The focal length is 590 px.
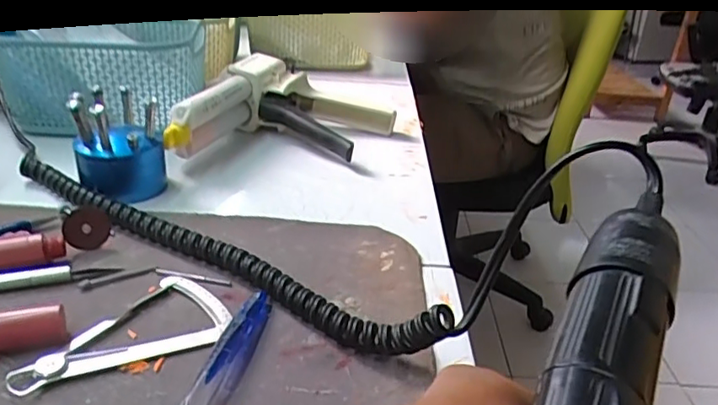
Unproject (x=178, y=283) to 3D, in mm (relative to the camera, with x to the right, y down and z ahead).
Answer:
(-98, 43, 318)

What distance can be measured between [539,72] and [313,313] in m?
0.999

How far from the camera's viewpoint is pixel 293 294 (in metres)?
0.306

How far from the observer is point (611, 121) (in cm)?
231.8

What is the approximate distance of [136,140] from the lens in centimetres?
39.9

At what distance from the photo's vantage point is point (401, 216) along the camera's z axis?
1.383ft

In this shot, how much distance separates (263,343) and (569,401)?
0.178 meters

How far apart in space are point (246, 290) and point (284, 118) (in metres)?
0.233

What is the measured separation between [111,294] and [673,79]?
233.1 centimetres

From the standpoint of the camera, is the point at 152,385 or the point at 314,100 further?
the point at 314,100

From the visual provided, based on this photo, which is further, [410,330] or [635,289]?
[410,330]

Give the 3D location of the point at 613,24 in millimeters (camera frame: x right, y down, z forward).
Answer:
(490, -343, 1137)

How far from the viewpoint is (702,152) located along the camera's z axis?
2.240 meters

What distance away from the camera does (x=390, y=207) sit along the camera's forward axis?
16.85 inches

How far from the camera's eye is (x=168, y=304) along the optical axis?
0.308 m

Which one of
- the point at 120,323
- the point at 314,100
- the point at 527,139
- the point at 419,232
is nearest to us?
the point at 120,323

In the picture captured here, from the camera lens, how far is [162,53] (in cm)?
47.0

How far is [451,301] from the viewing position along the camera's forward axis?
1.091ft

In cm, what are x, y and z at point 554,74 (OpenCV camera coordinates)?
(39.7, -25.9, 119.5)

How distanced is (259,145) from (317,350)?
28.2cm

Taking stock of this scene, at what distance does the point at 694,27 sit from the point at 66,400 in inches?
112.46

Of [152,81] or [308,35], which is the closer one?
[152,81]

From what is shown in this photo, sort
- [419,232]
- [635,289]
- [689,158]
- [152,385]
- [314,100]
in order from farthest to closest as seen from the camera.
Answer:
[689,158]
[314,100]
[419,232]
[152,385]
[635,289]
